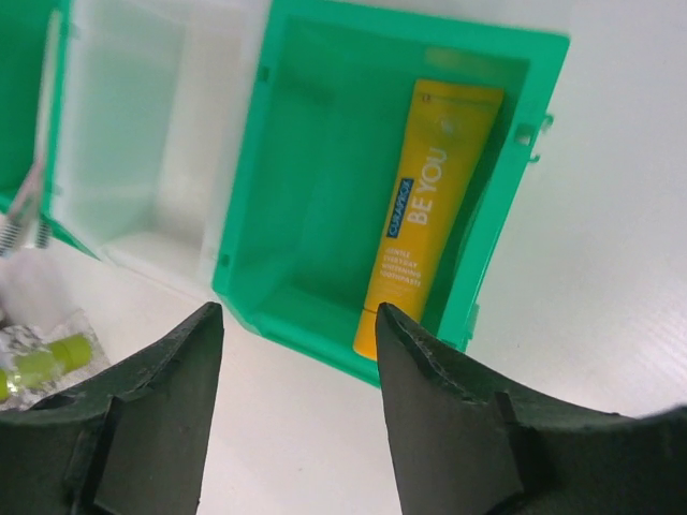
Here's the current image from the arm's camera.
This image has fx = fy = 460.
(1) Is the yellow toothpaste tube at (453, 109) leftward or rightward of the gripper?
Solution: Right, I think.
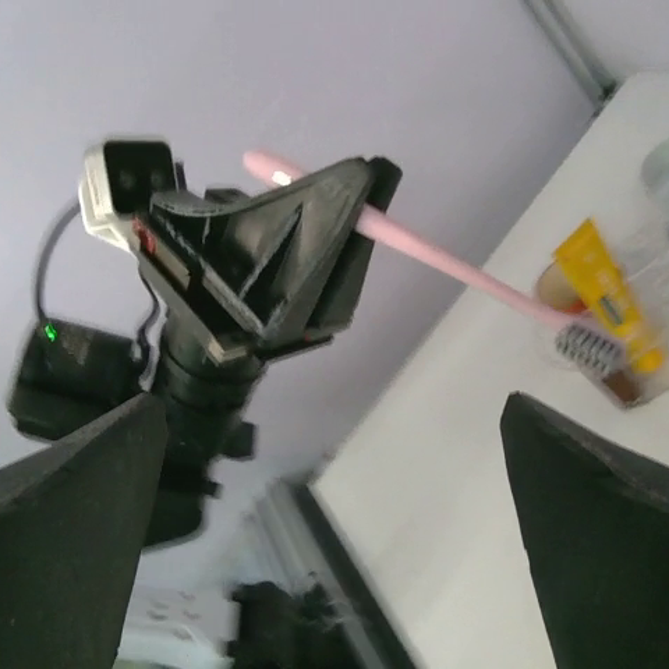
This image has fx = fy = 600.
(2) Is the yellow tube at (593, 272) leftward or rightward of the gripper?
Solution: Right, I think.
